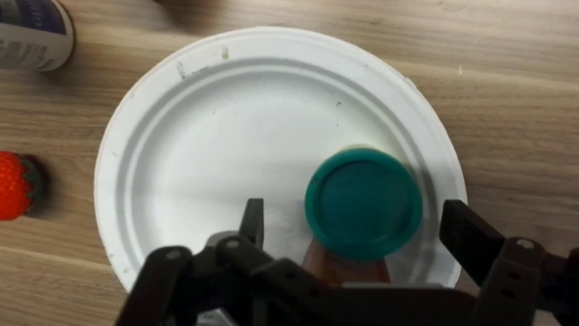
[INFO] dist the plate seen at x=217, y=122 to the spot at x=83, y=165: 10.1 cm
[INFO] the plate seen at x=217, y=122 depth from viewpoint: 20.0 cm
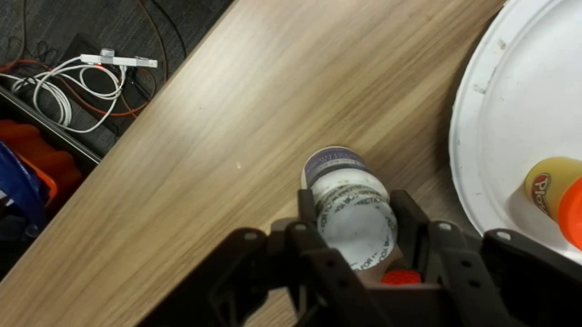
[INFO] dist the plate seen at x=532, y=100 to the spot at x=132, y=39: 133.7 cm
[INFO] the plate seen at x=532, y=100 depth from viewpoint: 21.0 cm
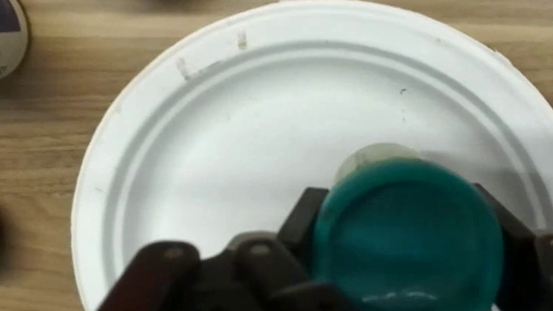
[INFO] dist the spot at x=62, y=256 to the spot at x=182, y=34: 12.6 cm
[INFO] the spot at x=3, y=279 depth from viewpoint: 27.9 cm
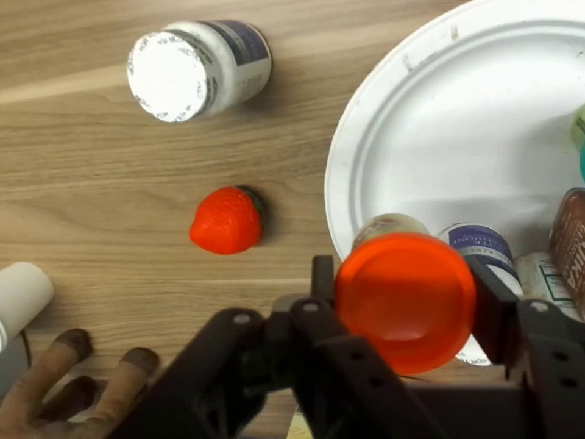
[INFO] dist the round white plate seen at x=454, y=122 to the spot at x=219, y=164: 15.4 cm
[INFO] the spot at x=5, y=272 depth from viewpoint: 39.0 cm
